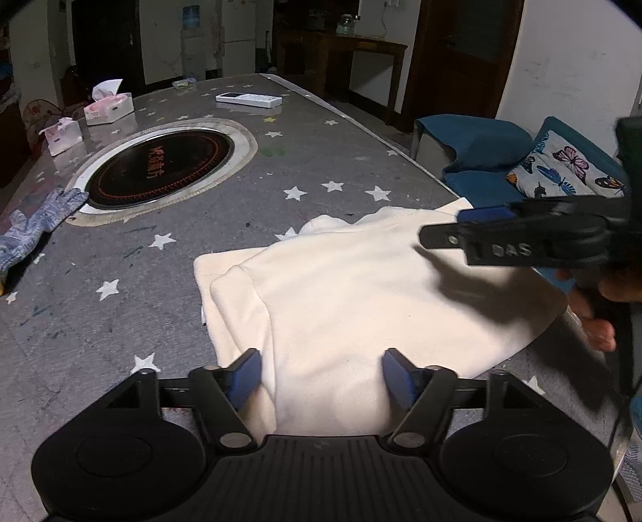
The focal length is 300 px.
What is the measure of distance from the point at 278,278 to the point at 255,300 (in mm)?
23

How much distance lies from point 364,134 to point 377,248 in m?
0.312

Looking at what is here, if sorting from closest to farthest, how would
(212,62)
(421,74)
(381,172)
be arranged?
(381,172) → (421,74) → (212,62)

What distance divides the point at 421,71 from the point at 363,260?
93.32 inches

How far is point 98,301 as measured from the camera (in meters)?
0.198

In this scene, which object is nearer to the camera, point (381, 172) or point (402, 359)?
point (402, 359)

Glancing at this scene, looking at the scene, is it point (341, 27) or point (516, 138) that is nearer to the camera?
point (516, 138)

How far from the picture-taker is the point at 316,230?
0.241m

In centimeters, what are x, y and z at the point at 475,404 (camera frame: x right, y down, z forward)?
(5.3, 4.3, 8.8)

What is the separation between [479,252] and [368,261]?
8.2 cm

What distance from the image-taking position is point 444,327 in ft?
0.583

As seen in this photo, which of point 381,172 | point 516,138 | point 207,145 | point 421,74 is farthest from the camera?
point 421,74

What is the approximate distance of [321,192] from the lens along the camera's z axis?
314 millimetres

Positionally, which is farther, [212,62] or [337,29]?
[212,62]

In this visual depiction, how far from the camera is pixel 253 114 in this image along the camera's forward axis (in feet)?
1.600

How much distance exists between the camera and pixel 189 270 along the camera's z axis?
22.8cm

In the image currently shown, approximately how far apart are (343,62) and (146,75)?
9.857ft

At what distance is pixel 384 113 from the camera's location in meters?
2.351

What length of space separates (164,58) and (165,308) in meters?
4.860

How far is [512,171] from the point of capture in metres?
1.089

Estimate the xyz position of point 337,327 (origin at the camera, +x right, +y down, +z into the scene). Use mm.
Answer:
(9, 27, 175)

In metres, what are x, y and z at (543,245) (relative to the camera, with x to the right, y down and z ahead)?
(0.111, -0.018, 0.119)

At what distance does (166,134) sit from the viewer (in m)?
0.432
